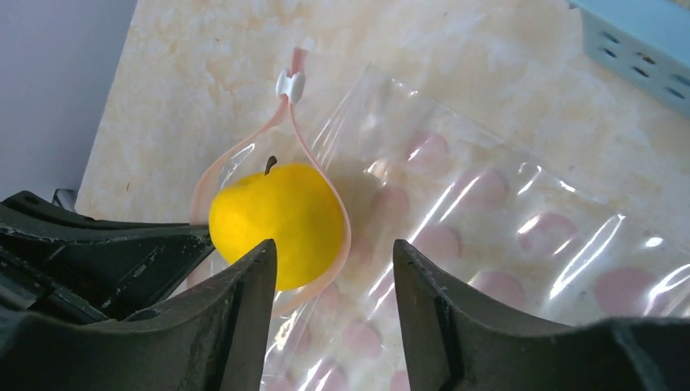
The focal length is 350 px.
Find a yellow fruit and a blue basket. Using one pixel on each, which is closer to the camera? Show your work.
Yellow fruit: pixel (279, 205), depth ≈ 18.4 cm
Blue basket: pixel (635, 30), depth ≈ 9.5 cm
Compare the depths: 9.5 < 18.4
Closer to the camera: blue basket
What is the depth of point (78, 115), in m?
0.498
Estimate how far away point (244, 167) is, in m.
0.302
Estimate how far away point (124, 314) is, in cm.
21.3
